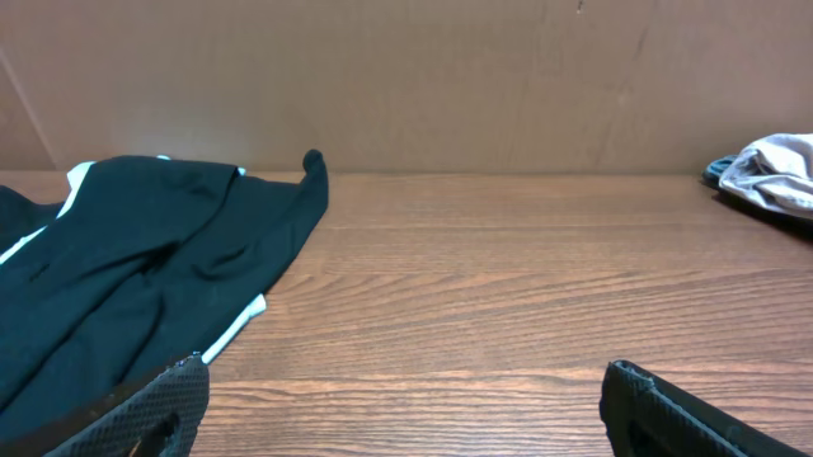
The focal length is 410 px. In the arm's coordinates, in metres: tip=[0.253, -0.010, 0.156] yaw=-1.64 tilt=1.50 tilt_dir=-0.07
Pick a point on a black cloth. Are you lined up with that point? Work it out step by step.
Black cloth: pixel (175, 240)
Going straight down, the gripper lands: below the image
Error right in the image ≈ -0.215 m
Error up in the image ≈ 0.270 m
Image right, in the arm's axes = (cos(yaw), sin(yaw)) = (cos(-1.64), sin(-1.64)) = (-0.069, -0.998)
Image up, in the arm's axes = (-sin(yaw), cos(yaw)) = (0.998, -0.069)
Move = error right * image right + error up * image up = -0.215 * (-0.069, -0.998) + 0.270 * (0.998, -0.069) = (0.284, 0.196) m
Goal = tip + move = (0.253, -0.010) + (0.284, 0.196) = (0.537, 0.186) m
Length of the move = sqrt(0.284^2 + 0.196^2) = 0.345 m
Lined up (within 0.02 m)? 0.345 >= 0.02, so no
